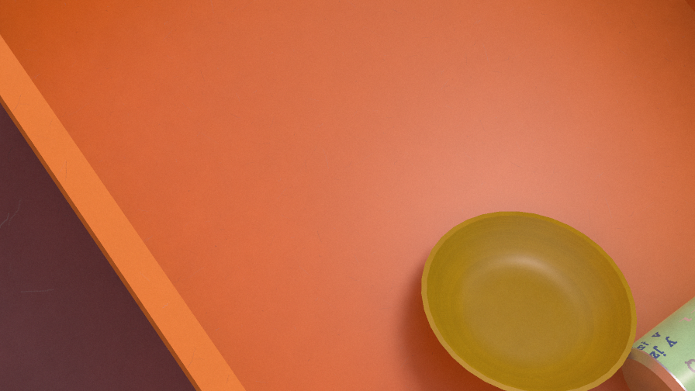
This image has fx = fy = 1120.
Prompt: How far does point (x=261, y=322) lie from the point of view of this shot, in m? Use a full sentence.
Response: From the look of it, point (x=261, y=322) is 0.635 m from the camera.

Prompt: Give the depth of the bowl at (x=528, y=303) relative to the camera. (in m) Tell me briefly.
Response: The bowl at (x=528, y=303) sits 0.638 m from the camera.

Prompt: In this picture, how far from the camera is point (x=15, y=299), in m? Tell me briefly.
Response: The depth of point (x=15, y=299) is 0.632 m.

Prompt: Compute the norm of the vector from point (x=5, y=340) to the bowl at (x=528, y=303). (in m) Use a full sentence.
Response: The bowl at (x=528, y=303) lies at a distance from point (x=5, y=340) of about 0.295 m.

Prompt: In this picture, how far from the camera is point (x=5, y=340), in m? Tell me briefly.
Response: Point (x=5, y=340) is at a depth of 0.626 m.

